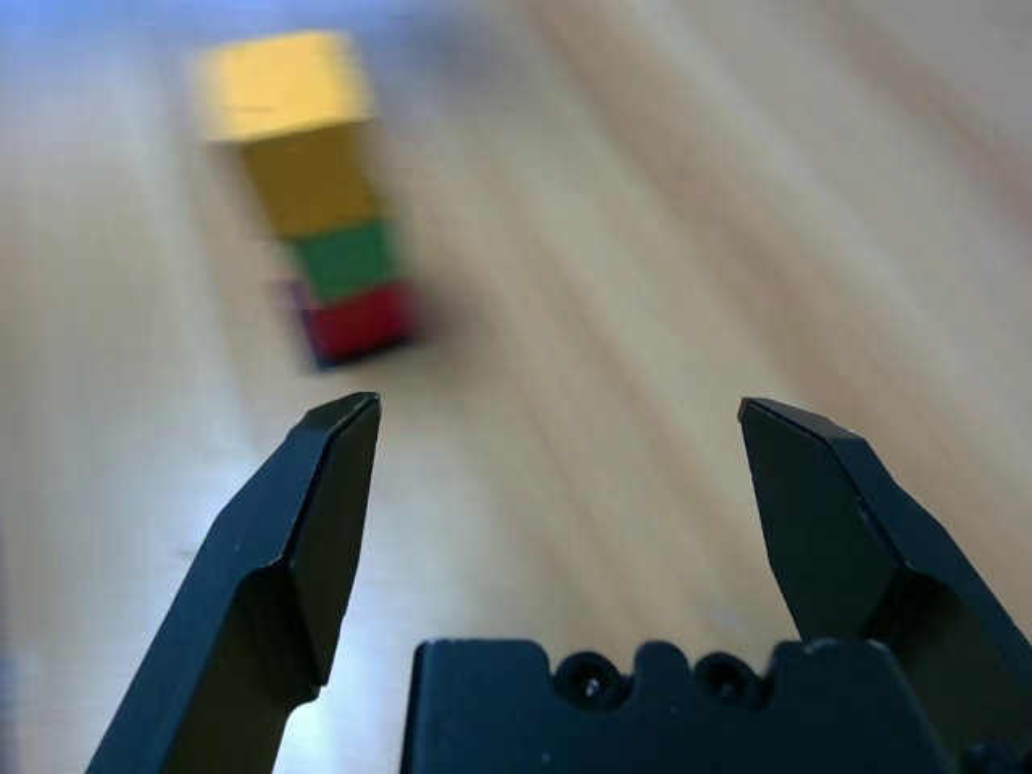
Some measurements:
With the yellow block at (x=287, y=97) as the reference, is the red block at (x=371, y=321) down or up on screen?
(A) down
(B) up
(A) down

Is the width of the green block at (x=345, y=262) smaller than 3 inches?
(A) No
(B) Yes
(B) Yes

If you start at the green block at (x=345, y=262) and move toward the yellow block at (x=287, y=97) in the picture, do you go down or up?
(A) up
(B) down
(A) up

Does the yellow block at (x=287, y=97) span less than 2.2 inches in width?
(A) No
(B) Yes
(B) Yes

